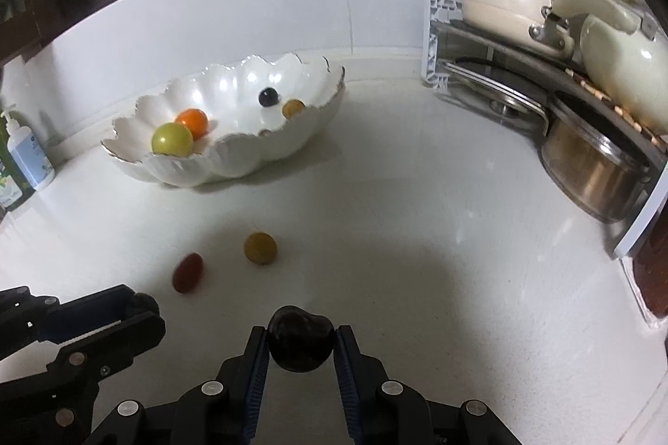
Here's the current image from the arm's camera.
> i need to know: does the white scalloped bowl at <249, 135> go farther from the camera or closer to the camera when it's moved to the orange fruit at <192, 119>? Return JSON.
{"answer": "farther"}
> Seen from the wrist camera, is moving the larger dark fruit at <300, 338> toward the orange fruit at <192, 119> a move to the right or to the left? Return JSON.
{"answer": "left"}
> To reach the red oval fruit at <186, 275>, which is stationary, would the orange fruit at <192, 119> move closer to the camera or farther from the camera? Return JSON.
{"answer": "closer"}
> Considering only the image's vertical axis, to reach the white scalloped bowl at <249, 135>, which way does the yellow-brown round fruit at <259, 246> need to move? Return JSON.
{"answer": "up"}
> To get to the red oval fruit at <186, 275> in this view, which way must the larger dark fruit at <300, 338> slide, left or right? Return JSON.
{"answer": "left"}
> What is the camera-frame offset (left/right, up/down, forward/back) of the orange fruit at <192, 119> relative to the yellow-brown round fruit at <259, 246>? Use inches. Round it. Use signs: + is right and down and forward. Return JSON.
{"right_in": -4, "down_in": -6, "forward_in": 4}
